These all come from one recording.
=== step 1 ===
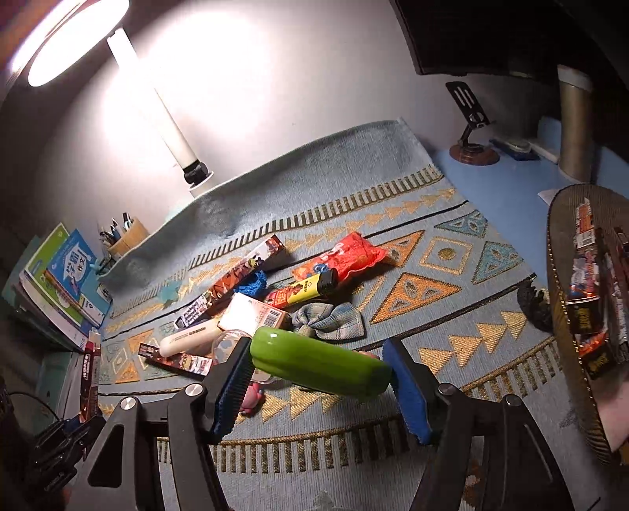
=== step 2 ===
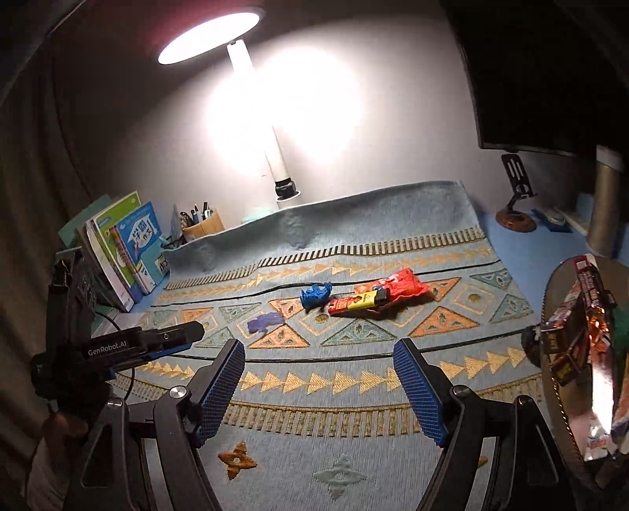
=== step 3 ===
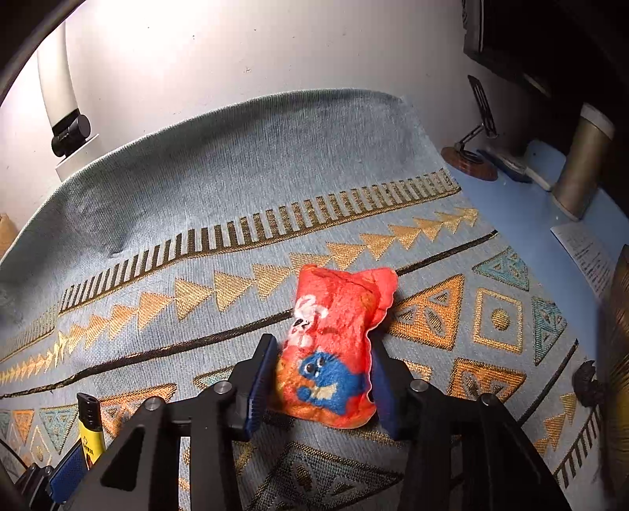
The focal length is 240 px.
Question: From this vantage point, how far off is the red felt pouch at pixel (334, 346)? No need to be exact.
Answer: 103 mm

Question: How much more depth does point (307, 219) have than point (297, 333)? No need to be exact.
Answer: 73 mm

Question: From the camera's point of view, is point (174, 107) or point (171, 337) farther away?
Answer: point (174, 107)

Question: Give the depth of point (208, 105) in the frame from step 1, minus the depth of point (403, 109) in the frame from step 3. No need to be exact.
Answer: 79 mm

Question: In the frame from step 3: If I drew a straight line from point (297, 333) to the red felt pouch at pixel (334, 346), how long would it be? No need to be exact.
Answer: 18 mm

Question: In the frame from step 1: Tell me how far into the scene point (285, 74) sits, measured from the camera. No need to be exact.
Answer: 261 mm

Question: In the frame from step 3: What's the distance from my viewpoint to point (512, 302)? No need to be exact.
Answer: 135 mm

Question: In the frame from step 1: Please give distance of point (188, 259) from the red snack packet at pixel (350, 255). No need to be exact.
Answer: 280 mm

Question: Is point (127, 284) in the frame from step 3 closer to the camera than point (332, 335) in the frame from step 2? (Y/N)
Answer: Y

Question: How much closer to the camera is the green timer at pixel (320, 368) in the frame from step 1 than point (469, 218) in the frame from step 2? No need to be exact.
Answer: 260 mm

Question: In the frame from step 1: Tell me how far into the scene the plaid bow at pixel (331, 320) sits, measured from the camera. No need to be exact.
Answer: 201 mm

